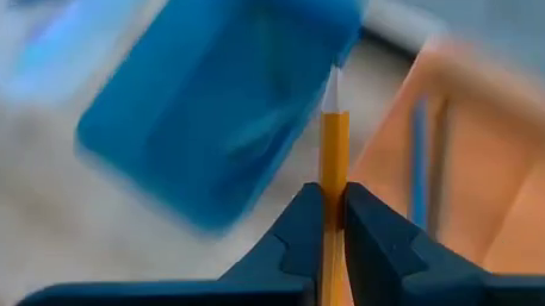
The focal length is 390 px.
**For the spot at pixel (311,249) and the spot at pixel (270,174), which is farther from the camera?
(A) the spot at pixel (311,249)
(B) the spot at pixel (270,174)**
B

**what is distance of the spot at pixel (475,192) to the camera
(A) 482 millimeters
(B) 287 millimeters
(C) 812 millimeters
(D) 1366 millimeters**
B

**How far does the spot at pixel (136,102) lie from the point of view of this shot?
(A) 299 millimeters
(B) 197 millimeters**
A

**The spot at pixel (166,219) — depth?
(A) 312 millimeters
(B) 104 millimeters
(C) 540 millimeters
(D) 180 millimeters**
A

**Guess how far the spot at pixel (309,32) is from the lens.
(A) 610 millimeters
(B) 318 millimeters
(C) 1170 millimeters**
B

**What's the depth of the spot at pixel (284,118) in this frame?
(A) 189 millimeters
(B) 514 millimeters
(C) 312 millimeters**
C

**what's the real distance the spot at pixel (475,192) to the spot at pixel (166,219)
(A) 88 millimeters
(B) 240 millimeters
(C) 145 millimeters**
B

